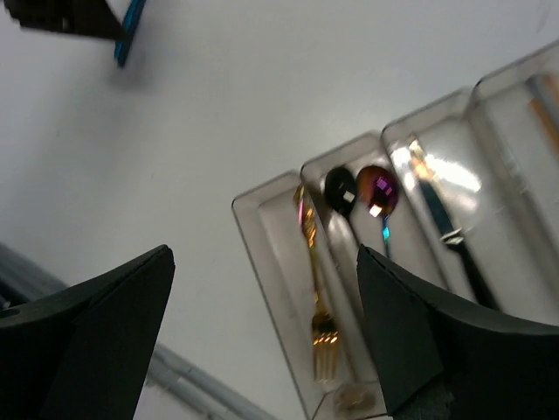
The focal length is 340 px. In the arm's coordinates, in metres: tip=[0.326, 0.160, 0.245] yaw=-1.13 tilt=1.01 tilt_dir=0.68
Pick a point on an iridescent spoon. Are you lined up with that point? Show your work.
Iridescent spoon: pixel (377, 183)
Going straight down, the gripper lands at: (350, 247)
Offset right in the picture ~ 0.031 m
Offset up in the picture ~ 0.062 m
Picture right, in the arm's axes = (cos(yaw), sin(yaw)) = (cos(-1.13), sin(-1.13)) = (0.427, -0.904)
Picture up, in the arm's axes = (-sin(yaw), cos(yaw)) = (0.904, 0.427)
Move = offset right * picture right + offset up * picture up = 0.031 * (0.427, -0.904) + 0.062 * (0.904, 0.427) = (0.069, -0.002) m
Goal = tip + move = (0.326, 0.160) + (0.069, -0.002) = (0.395, 0.158) m
Distance to move = sqrt(0.069**2 + (-0.002)**2) = 0.069 m
Lined up (within 0.02 m)? 0.069 >= 0.02, so no
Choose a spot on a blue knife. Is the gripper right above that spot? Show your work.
Blue knife: pixel (451, 232)
Going straight down, the gripper lands at: (350, 247)
Offset right in the picture ~ 0.097 m
Offset up in the picture ~ 0.015 m
Picture right, in the arm's axes = (cos(yaw), sin(yaw)) = (cos(-1.13), sin(-1.13)) = (0.427, -0.904)
Picture up, in the arm's axes = (-sin(yaw), cos(yaw)) = (0.904, 0.427)
Move = offset right * picture right + offset up * picture up = 0.097 * (0.427, -0.904) + 0.015 * (0.904, 0.427) = (0.055, -0.081) m
Goal = tip + move = (0.326, 0.160) + (0.055, -0.081) = (0.381, 0.079) m
Distance to move = sqrt(0.055**2 + (-0.081)**2) = 0.098 m
Lined up (within 0.02 m)? 0.098 >= 0.02, so no
